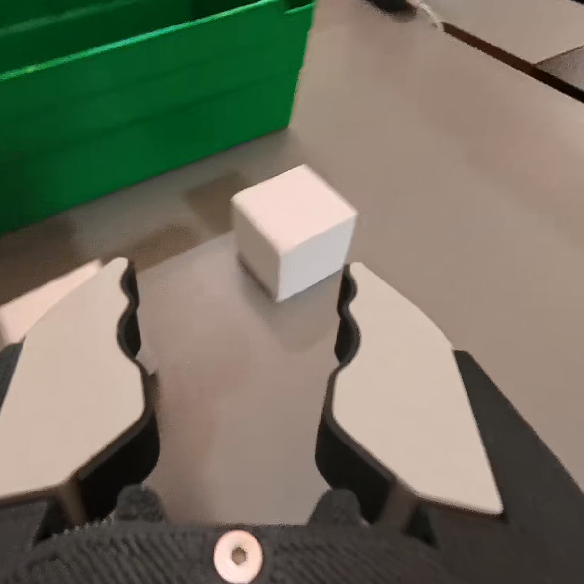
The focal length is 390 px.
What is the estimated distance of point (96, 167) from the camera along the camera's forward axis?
0.252 metres

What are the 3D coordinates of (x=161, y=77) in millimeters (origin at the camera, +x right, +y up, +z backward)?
(-82, 133, -230)

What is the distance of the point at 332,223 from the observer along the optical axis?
0.209 m

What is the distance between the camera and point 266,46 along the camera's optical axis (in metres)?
0.260

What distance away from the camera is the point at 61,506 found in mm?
58

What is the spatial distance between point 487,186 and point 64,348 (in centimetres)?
30.9

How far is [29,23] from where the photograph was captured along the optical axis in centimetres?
31.7

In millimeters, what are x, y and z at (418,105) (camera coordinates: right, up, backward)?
(107, 167, -365)

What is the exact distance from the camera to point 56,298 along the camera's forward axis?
170 mm

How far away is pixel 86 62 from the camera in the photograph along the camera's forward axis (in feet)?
0.643

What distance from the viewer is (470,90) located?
0.382 meters

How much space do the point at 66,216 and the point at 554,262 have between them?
326 mm

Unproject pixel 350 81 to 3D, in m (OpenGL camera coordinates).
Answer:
(0.051, 0.202, -0.382)

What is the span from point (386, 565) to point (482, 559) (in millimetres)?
16

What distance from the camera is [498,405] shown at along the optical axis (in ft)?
0.276
